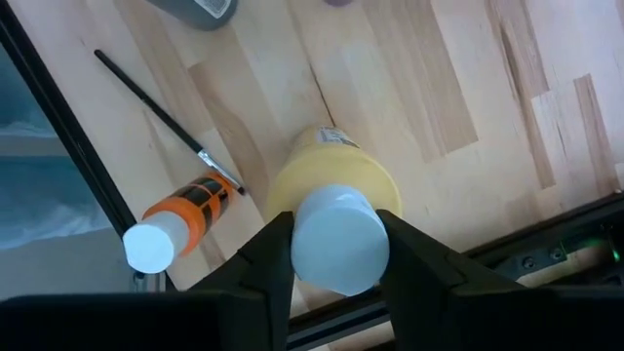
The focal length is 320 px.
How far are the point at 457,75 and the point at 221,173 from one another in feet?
0.625

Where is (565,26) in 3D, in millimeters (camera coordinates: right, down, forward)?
(178, -102, 218)

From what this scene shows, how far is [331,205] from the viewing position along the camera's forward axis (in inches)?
3.25

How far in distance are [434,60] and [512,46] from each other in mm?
55

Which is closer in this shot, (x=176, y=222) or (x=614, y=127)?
(x=176, y=222)

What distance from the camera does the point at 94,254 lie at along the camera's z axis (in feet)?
4.008

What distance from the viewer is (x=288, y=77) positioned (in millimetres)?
232

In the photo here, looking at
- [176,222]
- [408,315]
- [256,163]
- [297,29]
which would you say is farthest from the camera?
[256,163]

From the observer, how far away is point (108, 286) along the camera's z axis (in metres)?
1.249

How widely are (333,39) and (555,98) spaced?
16.8cm

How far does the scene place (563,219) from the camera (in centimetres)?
24.2

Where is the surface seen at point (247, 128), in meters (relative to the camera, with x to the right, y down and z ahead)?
(-0.048, -0.034, 0.241)

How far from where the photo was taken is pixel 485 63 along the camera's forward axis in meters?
0.225

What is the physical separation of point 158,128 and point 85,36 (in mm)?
83

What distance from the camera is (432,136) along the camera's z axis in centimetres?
23.8

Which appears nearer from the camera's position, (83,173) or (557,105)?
(557,105)

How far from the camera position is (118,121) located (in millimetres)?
243

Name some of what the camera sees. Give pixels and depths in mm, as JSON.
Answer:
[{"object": "orange bottle", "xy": [180, 226], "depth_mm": 170}, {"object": "thin paintbrush", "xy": [161, 112], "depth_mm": 238}, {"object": "yellow paint bottle", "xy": [331, 196], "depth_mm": 90}]
